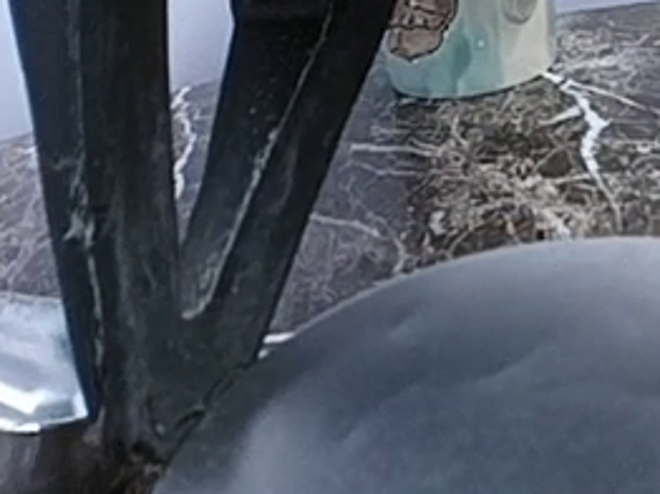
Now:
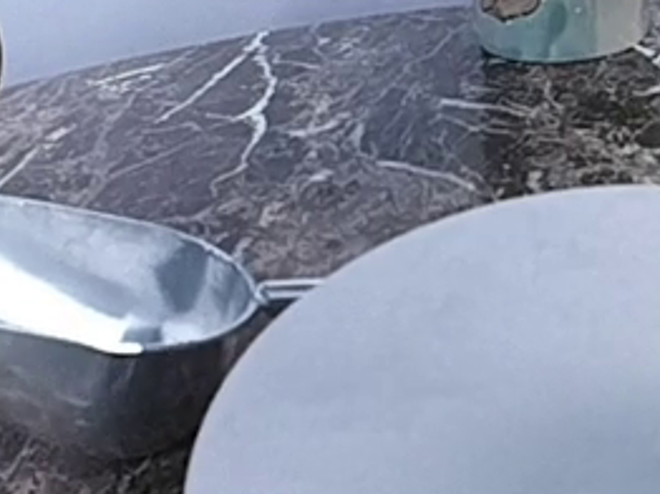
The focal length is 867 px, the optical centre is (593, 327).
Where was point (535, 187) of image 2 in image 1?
[436, 229]
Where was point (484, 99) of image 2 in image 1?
[393, 141]
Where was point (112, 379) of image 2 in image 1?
[22, 454]
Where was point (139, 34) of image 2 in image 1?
hidden
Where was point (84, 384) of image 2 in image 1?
out of view
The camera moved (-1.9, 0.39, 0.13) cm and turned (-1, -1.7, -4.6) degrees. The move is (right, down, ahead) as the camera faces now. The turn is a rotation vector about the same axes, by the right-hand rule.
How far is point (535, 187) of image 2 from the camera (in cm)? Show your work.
Same point in image 1: (436, 229)
Lens distortion: small
With the camera's turn undone = (436, 229) rotated by (1, 1.7, 4.6) degrees = (471, 203)
Shift in x = 471 - 535 = -64 px
Pixels from centre = 471 - 593 = -122 px
Depth = (focal length * move right - pixels from centre * move ahead) / shift = (867 * (-1.9) - (-122) * 0.13) / (-64) = (-1647.3 - (-15.86)) / (-64) = -1631.44 / (-64) = 25.5 cm
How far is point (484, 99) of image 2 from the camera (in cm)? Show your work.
Same point in image 1: (393, 141)
Lens distortion: too large to triangulate
Depth: about 30.3 cm
